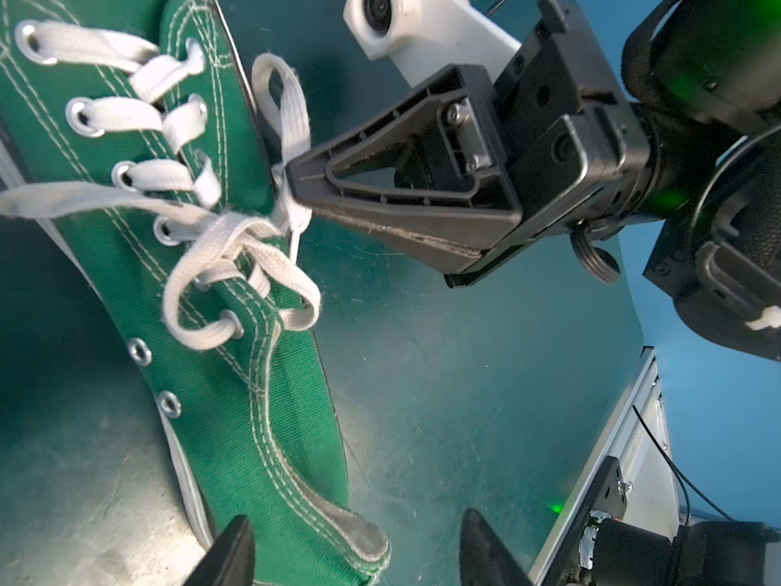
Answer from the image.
In the wrist camera image, what side-to-side and up-down translation aligns the tool tip with the small green canvas sneaker?
Left: 7.3 centimetres, up: 10.0 centimetres
Give the depth of the small green canvas sneaker relative to the camera.
10.2 centimetres
